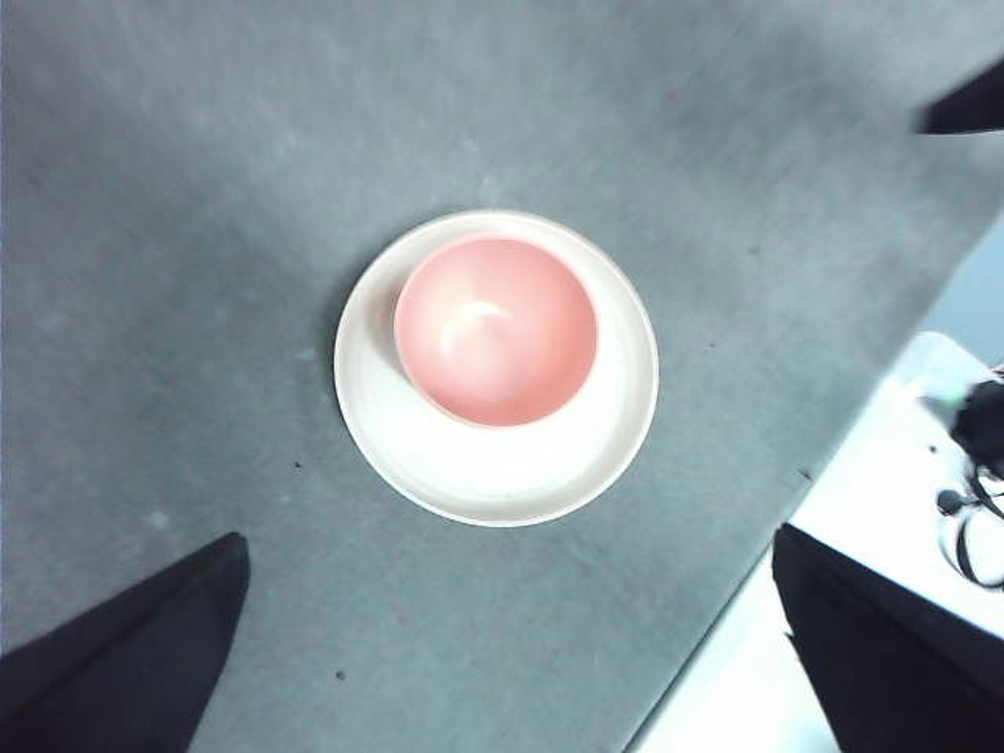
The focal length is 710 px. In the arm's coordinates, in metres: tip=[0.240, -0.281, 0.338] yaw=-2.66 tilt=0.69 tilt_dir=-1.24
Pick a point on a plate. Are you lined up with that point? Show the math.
Plate: pixel (535, 471)
Where the gripper would land if lowered straight down: (450, 599)
Error right in the picture ≈ 0.051 m
Error up in the picture ≈ 0.075 m
Picture right, in the arm's axes = (cos(yaw), sin(yaw)) = (cos(-2.66), sin(-2.66)) = (-0.886, -0.463)
Picture up, in the arm's axes = (-sin(yaw), cos(yaw)) = (0.463, -0.886)
Move = error right · picture right + error up · picture up = 0.051 · (-0.886, -0.463) + 0.075 · (0.463, -0.886) = (-0.010, -0.090) m
New position = tip + move = (0.240, -0.281) + (-0.010, -0.090) = (0.230, -0.371) m
Distance to move = √((-0.010)² + (-0.090)²) = 0.091 m
Lined up (within 0.02 m)? 0.091 ≥ 0.02, so no
